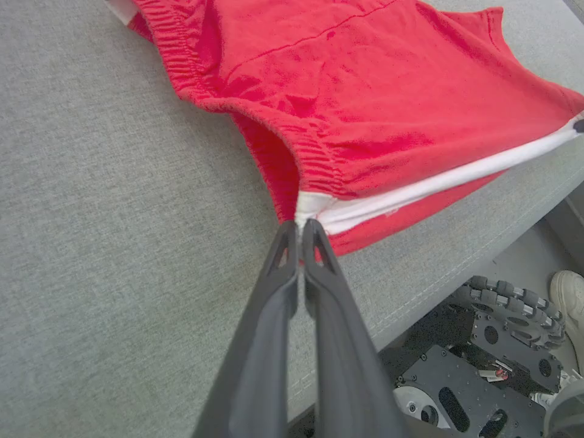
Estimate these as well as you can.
**Question:** what depth is the spot at 407,24 at
A. 23.7 cm
B. 7.1 cm
C. 3.9 cm
D. 13.0 cm
**Answer:** A. 23.7 cm

**Question:** i need the depth for the spot at 505,376
A. 42.9 cm
B. 21.6 cm
**Answer:** A. 42.9 cm

**Question:** Is it the case that the spot at 72,176 is closer to the camera than the spot at 289,42?
A. No
B. Yes
**Answer:** B. Yes

**Question:** Give the depth of the spot at 115,275 relative to the camera.
A. 14.0 cm
B. 3.4 cm
C. 6.9 cm
**Answer:** A. 14.0 cm

**Question:** How far from the camera would you say the spot at 476,92 is?
A. 14.3 cm
B. 8.6 cm
C. 38.8 cm
D. 23.5 cm
**Answer:** D. 23.5 cm

**Question:** Let me know whether the spot at 251,340 is farther from the camera than 10 cm.
A. Yes
B. No
**Answer:** B. No

